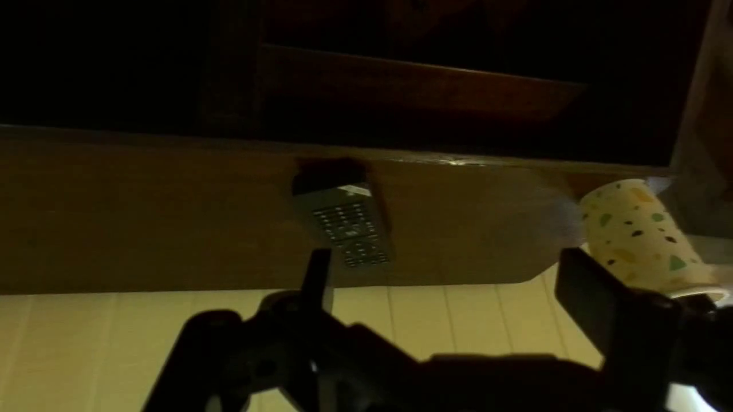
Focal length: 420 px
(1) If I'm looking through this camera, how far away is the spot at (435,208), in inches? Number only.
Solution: 15.1
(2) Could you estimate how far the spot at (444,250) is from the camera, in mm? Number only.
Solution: 474
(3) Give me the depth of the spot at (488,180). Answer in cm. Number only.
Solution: 35.3
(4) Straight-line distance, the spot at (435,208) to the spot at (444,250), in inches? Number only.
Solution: 4.1
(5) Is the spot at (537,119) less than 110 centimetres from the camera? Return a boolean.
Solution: True
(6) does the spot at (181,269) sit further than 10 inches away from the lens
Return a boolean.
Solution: True
